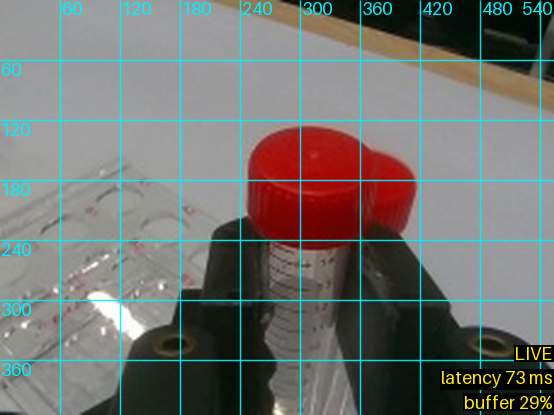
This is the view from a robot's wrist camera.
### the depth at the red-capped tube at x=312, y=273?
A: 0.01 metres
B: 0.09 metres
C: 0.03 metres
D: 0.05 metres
B

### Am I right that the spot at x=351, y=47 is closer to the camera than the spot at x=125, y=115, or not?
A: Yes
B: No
B

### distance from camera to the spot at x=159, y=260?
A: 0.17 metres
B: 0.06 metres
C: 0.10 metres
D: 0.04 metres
A

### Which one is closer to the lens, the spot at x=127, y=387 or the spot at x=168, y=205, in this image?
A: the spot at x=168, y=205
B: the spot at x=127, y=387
B

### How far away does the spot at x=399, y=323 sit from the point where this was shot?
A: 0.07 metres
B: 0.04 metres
A

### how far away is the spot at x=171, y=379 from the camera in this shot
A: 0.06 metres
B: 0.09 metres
A

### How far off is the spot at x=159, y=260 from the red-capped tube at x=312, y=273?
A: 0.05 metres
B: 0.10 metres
B

